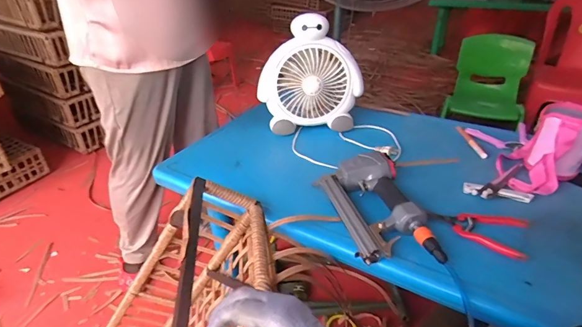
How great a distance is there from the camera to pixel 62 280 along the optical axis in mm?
1145

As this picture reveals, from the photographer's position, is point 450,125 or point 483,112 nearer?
point 450,125

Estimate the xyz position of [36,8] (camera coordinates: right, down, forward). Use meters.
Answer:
(-1.034, -0.630, 1.409)

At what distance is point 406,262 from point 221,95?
187.2 centimetres

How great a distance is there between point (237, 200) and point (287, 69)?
0.391 metres

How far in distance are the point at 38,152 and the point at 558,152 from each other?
1.869 m

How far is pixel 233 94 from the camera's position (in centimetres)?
237.0

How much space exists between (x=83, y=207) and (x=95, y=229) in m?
0.159

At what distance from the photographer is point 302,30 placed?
0.813 meters

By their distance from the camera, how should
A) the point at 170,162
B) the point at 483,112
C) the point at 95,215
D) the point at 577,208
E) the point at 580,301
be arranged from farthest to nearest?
the point at 483,112, the point at 95,215, the point at 170,162, the point at 577,208, the point at 580,301

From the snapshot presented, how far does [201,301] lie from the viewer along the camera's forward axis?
73.7cm

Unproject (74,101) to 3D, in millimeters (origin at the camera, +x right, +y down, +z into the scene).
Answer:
(-1001, -287, 1612)

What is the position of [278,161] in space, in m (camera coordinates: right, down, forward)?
(-0.030, -0.006, 0.837)

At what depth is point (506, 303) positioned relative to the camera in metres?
0.493

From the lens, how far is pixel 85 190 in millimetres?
1511

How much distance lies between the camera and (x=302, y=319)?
34.1cm

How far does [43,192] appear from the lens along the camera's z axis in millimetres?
1522

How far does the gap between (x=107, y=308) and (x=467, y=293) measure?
1008 mm

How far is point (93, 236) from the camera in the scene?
51.59 inches

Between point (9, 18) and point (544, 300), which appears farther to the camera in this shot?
point (9, 18)

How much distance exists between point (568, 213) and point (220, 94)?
1.917m

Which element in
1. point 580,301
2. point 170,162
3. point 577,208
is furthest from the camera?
point 170,162

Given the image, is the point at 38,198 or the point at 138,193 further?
the point at 38,198
